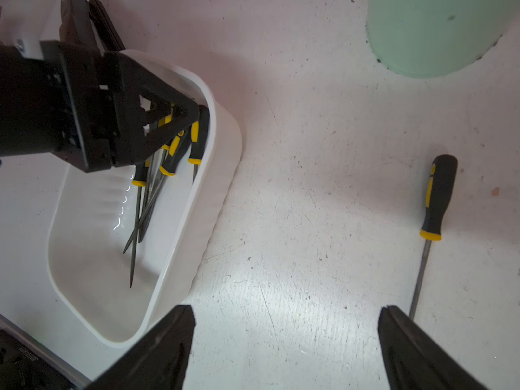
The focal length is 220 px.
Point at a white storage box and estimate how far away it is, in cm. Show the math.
Position in the image: (117, 310)
Edges: (66, 175), (211, 232)
Span in pixels = sqrt((211 - 66)^2 + (232 - 175)^2) = 156 px
Real span ≈ 17.7 cm
Depth = focal length * real span / span in pixels = 220 * 17.7 / 156 = 25.0 cm
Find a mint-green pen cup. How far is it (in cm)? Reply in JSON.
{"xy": [427, 37], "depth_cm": 14.5}
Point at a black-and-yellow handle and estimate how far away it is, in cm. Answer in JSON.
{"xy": [444, 163], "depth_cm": 16.4}
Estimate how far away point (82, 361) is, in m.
0.308
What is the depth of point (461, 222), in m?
0.178
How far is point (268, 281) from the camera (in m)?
0.225
